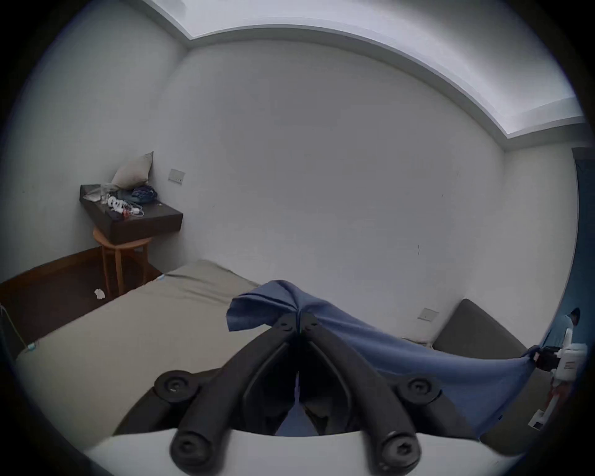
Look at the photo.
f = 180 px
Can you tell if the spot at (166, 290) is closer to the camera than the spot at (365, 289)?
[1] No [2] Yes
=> [2] Yes
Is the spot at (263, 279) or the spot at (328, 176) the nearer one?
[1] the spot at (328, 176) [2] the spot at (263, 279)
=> [1] the spot at (328, 176)
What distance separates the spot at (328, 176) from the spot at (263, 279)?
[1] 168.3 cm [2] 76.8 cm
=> [2] 76.8 cm
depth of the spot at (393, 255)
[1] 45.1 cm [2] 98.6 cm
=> [2] 98.6 cm
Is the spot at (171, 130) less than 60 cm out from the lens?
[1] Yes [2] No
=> [2] No
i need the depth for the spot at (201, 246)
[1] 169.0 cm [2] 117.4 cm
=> [2] 117.4 cm
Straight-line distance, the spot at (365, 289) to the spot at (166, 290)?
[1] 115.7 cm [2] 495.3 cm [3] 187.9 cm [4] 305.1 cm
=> [1] 115.7 cm
